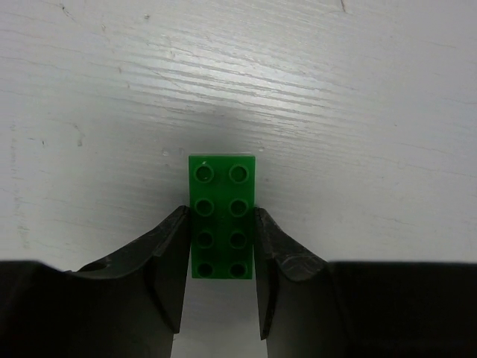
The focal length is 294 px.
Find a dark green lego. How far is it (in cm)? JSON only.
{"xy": [222, 216], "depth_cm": 14.2}
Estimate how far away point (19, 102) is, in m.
0.135
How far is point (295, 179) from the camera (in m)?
0.149
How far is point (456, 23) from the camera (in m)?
0.136
